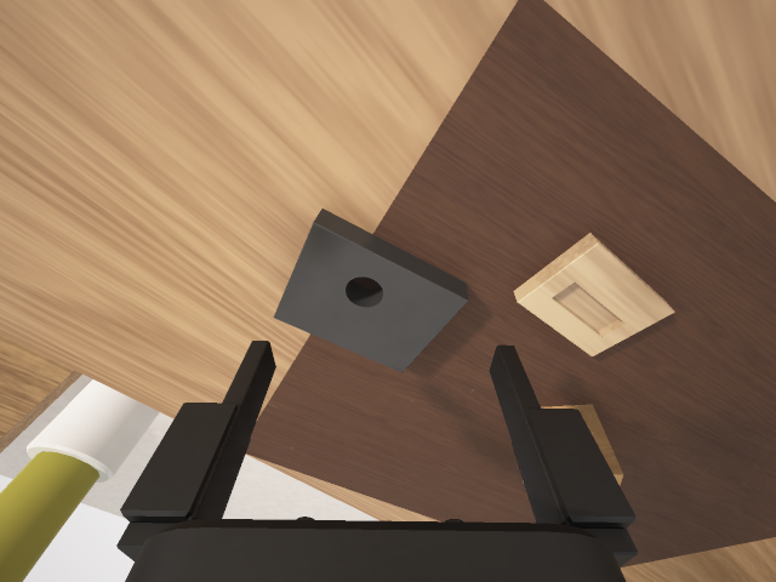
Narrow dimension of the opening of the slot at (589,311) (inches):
0.5 inches
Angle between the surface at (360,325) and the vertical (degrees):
90°
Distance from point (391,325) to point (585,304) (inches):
4.3 inches
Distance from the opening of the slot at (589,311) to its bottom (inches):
0.2 inches
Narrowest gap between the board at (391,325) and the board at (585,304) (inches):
1.1 inches
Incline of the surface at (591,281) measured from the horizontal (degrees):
0°
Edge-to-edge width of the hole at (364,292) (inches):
0.8 inches
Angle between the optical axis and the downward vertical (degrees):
38°
